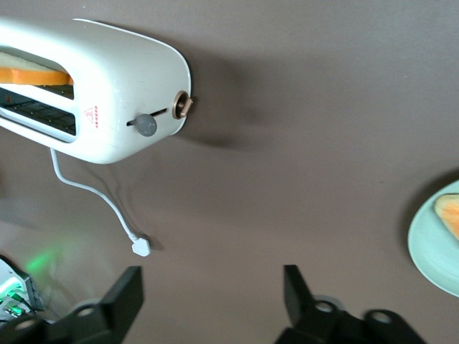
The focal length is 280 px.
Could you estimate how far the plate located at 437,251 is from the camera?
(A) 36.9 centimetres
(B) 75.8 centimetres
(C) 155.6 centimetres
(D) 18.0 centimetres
A
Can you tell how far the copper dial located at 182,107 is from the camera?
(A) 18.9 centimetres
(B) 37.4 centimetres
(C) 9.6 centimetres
B
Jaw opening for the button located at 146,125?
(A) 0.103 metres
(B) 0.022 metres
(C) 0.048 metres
B
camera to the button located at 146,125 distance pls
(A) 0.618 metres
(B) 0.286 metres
B
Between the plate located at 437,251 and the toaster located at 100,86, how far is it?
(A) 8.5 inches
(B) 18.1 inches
B
